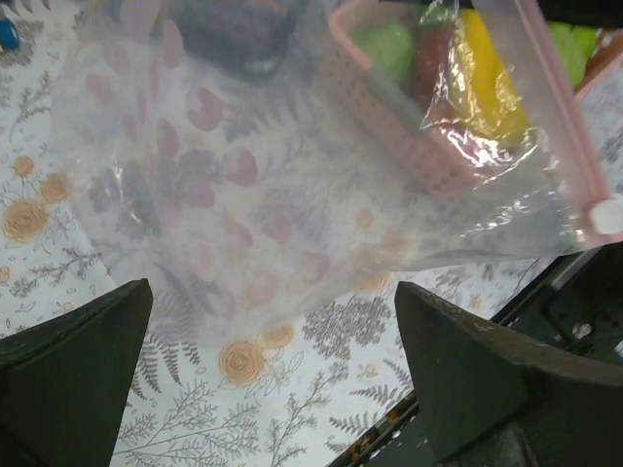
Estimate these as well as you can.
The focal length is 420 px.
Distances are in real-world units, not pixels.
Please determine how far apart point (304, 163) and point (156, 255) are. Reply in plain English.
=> The Euclidean distance from point (304, 163) to point (156, 255) measures 174 mm.
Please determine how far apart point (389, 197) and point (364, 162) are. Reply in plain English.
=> The Euclidean distance from point (389, 197) to point (364, 162) measures 45 mm.
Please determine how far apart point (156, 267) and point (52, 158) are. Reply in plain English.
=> The Euclidean distance from point (156, 267) to point (52, 158) measures 151 mm.
